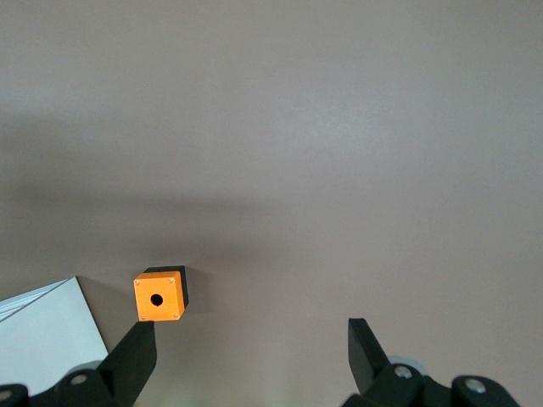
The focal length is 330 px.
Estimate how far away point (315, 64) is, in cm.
55.9
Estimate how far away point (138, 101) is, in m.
0.574
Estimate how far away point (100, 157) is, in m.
0.589
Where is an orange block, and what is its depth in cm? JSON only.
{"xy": [161, 292], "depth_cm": 55.7}
